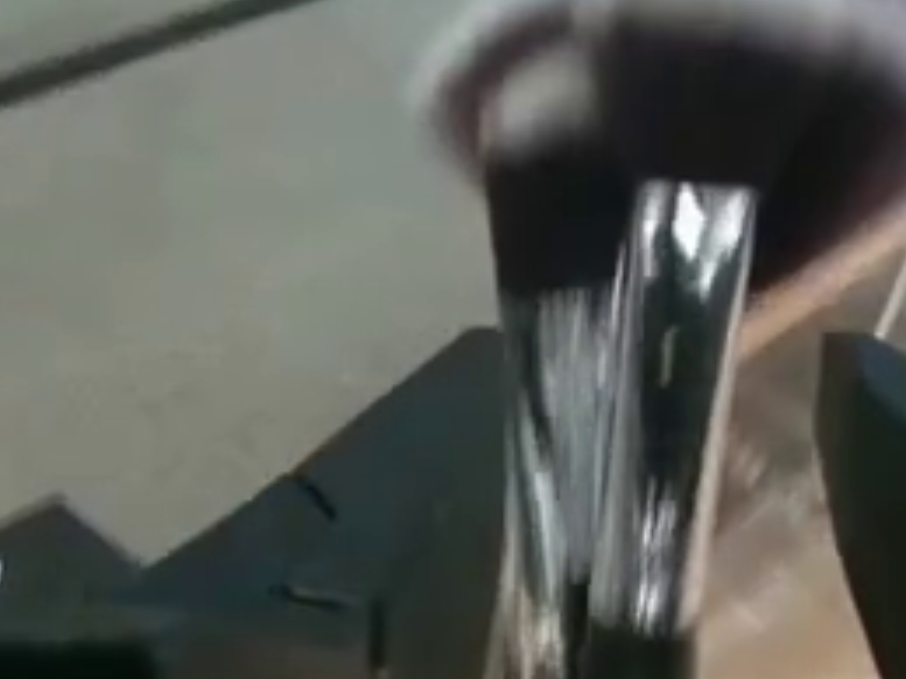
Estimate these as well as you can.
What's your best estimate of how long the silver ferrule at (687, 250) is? Roughly 0.048 m.
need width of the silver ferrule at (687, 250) Roughly 0.012 m.
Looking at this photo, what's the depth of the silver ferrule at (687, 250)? Roughly 0.123 m.
